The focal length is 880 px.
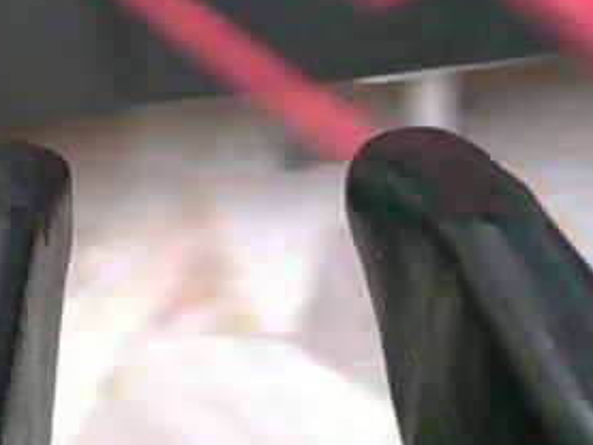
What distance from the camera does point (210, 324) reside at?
102.2 centimetres

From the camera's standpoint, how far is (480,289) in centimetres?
7.2

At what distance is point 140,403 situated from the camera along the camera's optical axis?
95.6 cm

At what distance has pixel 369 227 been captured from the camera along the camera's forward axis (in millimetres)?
101

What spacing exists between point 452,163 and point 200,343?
0.933m

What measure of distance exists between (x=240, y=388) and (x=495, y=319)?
0.914m

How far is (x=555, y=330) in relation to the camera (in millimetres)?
68

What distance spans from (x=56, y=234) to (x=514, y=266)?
0.042 metres

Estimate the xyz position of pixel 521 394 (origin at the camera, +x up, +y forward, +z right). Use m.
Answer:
(-0.012, 0.067, 0.016)

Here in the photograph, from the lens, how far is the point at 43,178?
8.4cm

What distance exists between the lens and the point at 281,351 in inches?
39.00

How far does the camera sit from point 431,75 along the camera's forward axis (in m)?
1.018

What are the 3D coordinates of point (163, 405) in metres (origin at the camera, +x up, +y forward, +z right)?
(-0.197, 0.954, -0.145)

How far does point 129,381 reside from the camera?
0.973m

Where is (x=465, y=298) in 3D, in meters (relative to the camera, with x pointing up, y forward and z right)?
(-0.006, 0.073, 0.013)
